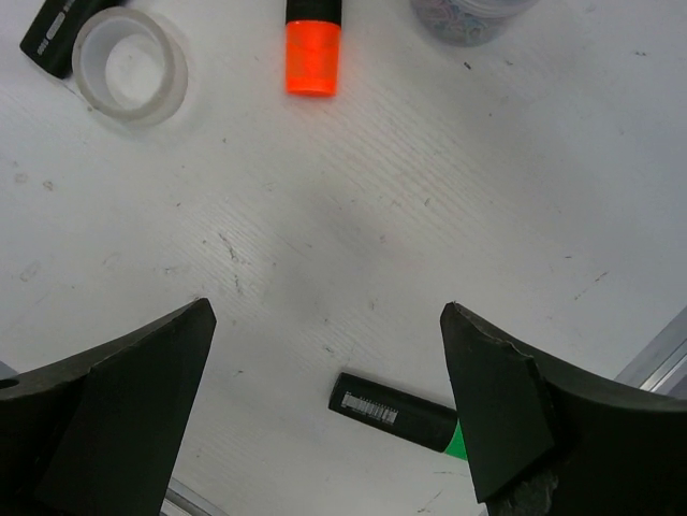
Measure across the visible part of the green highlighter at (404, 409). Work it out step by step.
True span: about 2.5 cm
Edge pixels: (395, 435), (410, 395)
Span in pixels = sqrt((410 - 395)^2 + (435 - 395)^2) = 43 px
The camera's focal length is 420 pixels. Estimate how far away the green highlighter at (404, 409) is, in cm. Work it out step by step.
Distance from the camera = focal length * true span / span in pixels = 420 * 2.5 / 43 = 24.4 cm
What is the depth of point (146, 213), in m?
0.233
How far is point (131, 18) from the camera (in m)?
0.199
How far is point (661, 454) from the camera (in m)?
0.051
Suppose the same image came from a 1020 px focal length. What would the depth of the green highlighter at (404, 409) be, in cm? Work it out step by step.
Distance from the camera = focal length * true span / span in pixels = 1020 * 2.5 / 43 = 59.3 cm
